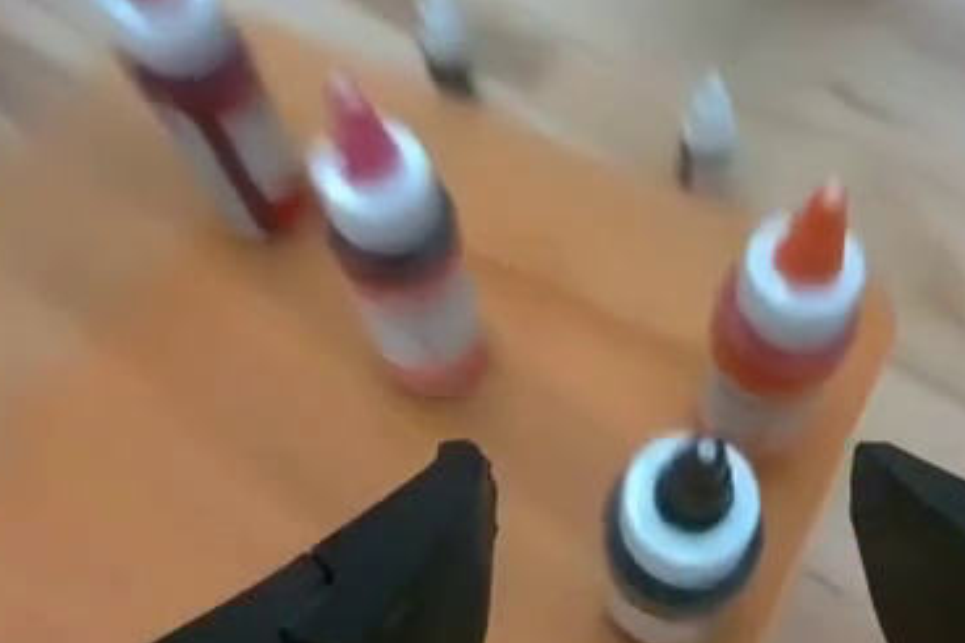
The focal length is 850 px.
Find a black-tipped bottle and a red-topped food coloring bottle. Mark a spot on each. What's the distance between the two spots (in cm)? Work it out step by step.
Black-tipped bottle: at (683, 510), depth ≈ 16.0 cm
Red-topped food coloring bottle: at (787, 305), depth ≈ 18.9 cm
Offset in the image plane ≈ 4.7 cm
Depth offset = 18.9 - 16.0 = 2.9 cm
Total distance = sqrt(offset in the image plane^2 + depth offset^2) = sqrt(4.7^2 + 2.9^2) = 5.5 cm
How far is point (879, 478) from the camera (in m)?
0.097
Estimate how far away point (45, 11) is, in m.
0.376
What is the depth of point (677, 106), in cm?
34.6
